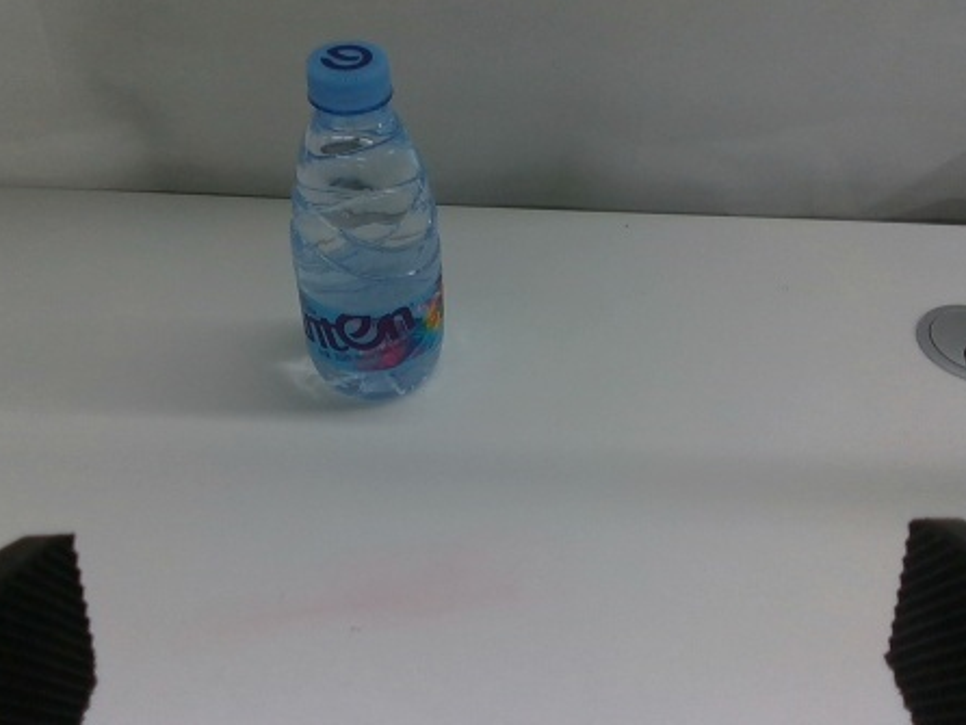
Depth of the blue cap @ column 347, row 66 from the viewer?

About 36.3 centimetres

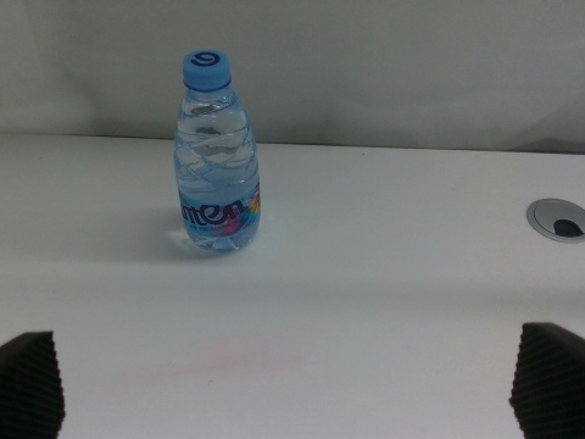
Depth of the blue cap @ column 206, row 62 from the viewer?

About 36.3 centimetres

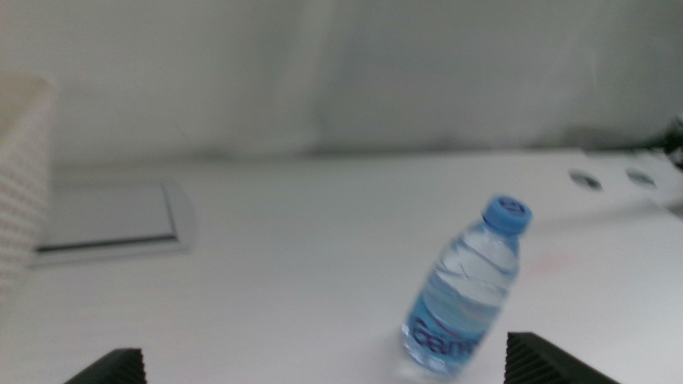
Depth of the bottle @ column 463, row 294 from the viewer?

About 33.2 centimetres

